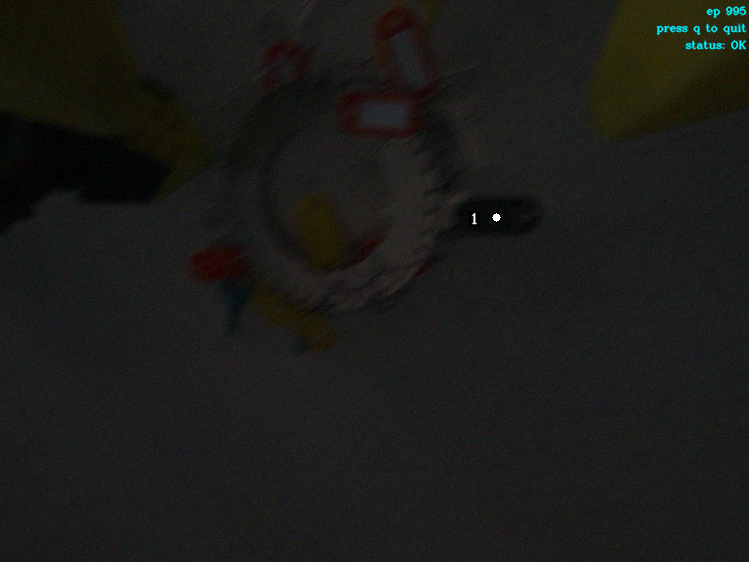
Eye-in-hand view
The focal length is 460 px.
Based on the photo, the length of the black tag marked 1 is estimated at 2.0 inches.
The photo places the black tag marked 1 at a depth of 10.6 inches.
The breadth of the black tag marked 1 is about 0.9 inches.
